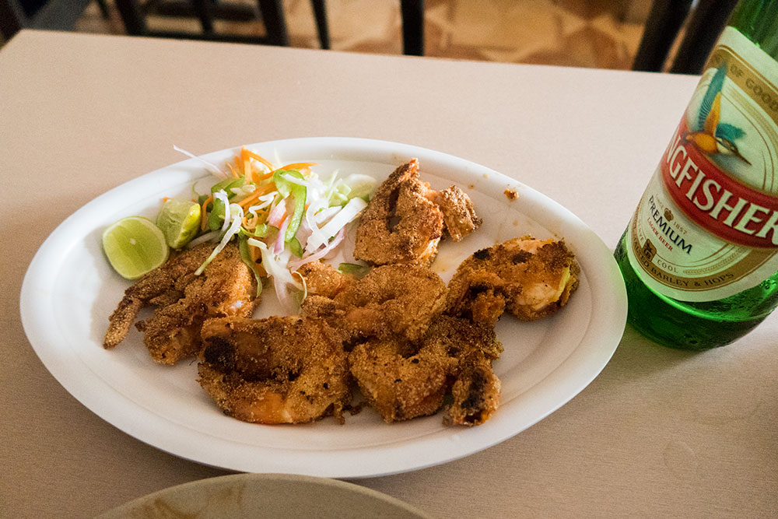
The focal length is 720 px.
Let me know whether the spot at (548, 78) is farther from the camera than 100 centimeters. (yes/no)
No

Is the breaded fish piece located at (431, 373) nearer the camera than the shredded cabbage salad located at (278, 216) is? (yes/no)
Yes

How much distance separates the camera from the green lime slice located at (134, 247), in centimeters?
39.2 centimeters from the camera.

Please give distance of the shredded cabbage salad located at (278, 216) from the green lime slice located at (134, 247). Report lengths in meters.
About 0.079 meters.

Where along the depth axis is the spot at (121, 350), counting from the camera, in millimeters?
355 millimeters.

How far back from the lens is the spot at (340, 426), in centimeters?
Estimated at 32.6 centimeters.

